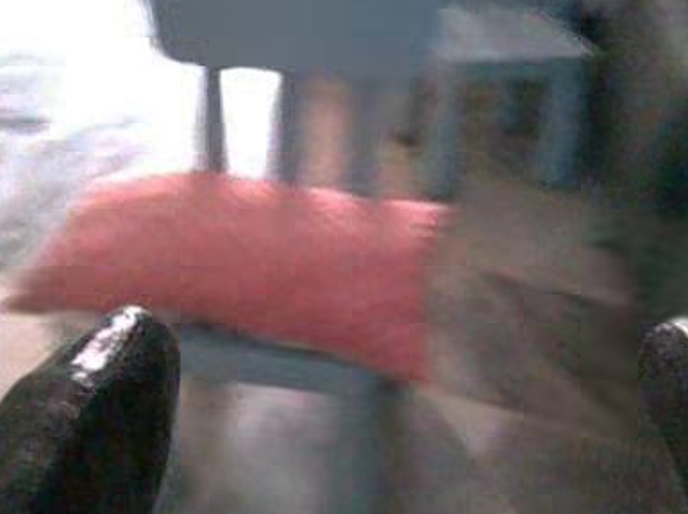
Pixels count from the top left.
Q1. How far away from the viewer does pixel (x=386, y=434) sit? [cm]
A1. 101.8

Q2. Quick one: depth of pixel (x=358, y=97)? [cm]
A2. 86.3

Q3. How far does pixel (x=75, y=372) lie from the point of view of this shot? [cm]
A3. 7.7

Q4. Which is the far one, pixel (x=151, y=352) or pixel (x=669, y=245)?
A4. pixel (x=669, y=245)

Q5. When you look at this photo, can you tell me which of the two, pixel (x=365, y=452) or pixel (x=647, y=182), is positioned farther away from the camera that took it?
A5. pixel (x=647, y=182)

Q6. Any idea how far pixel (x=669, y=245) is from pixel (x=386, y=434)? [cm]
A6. 48.6

